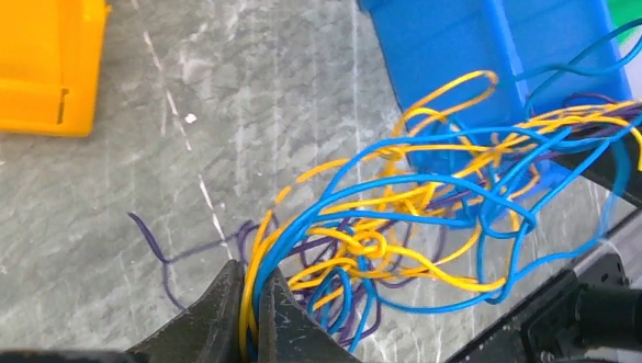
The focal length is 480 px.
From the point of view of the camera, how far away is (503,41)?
0.326 meters

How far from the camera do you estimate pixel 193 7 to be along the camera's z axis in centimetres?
32.4

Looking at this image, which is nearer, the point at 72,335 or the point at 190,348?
the point at 190,348

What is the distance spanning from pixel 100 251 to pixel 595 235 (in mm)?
543

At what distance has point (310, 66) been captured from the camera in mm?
373

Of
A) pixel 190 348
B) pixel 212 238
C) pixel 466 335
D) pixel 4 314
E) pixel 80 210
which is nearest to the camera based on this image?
pixel 190 348

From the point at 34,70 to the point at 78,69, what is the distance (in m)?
0.061

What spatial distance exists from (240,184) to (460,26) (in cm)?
19.1

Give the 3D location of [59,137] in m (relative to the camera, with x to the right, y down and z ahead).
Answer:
(-0.150, -0.026, 0.261)

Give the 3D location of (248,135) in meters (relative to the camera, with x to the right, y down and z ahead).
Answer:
(-0.051, -0.032, 0.333)

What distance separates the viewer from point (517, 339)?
0.465 m

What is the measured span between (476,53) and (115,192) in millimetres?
259

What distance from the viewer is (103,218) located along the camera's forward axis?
26.7cm

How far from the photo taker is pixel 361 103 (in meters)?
0.398

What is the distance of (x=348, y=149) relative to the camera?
382 mm

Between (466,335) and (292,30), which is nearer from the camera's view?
(292,30)

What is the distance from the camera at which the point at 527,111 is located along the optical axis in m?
0.328

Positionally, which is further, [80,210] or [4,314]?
[80,210]

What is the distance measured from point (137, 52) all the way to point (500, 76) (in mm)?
239

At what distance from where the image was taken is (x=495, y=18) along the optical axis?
32.6 cm

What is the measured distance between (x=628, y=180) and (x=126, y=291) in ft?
0.874

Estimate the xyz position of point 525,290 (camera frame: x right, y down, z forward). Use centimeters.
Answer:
(20.2, 10.9, 48.5)

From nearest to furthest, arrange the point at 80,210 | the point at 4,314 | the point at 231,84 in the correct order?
the point at 4,314 → the point at 80,210 → the point at 231,84
